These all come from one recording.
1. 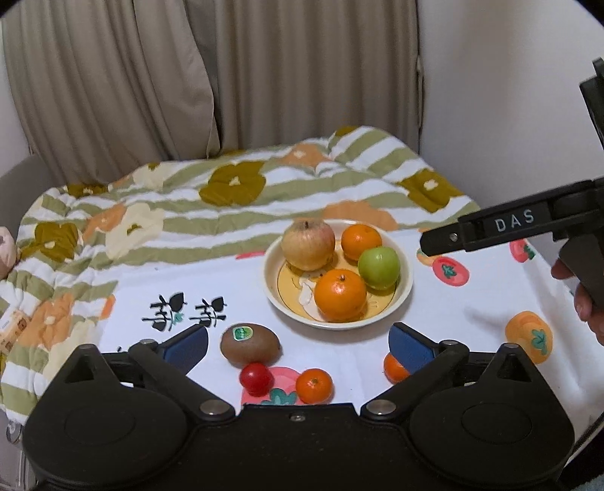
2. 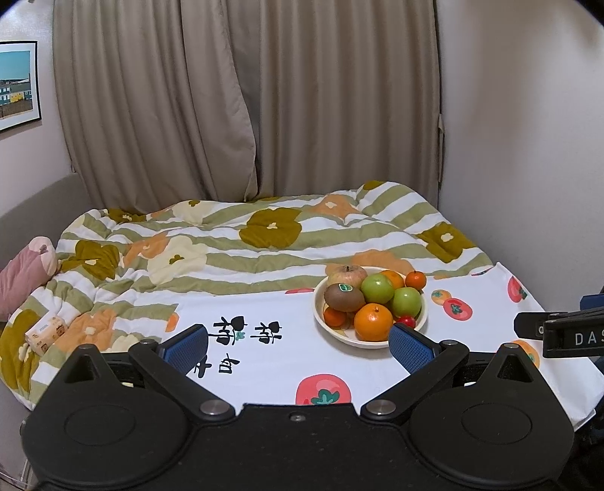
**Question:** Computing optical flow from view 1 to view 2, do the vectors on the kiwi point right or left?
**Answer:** right

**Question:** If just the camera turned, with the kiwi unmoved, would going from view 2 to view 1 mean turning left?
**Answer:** no

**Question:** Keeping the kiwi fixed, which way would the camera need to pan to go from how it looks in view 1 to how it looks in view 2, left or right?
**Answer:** left

